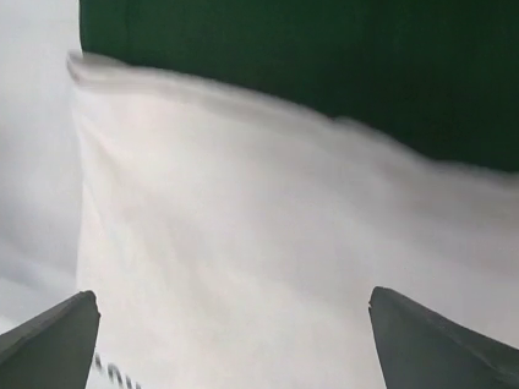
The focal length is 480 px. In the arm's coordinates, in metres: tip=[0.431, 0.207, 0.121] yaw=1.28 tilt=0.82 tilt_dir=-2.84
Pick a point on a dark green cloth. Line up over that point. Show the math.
Dark green cloth: pixel (482, 55)
Spot straight below the gripper: (348, 232)
Gap right in the image ≈ 0.055 m
Gap up in the image ≈ 0.079 m
Image right, in the arm's axes = (cos(yaw), sin(yaw)) = (cos(1.28), sin(1.28)) = (0.287, 0.958)
Image up, in the arm's axes = (-sin(yaw), cos(yaw)) = (-0.958, 0.287)
Move = gap right * image right + gap up * image up = 0.055 * (0.287, 0.958) + 0.079 * (-0.958, 0.287) = (-0.060, 0.075) m
Target = tip + move = (0.431, 0.207) + (-0.060, 0.075) = (0.371, 0.282) m
Distance to move = sqrt((-0.060)^2 + 0.075^2) = 0.096 m
Lined up before moving (within 0.02 m)? 0.096 >= 0.02, so no
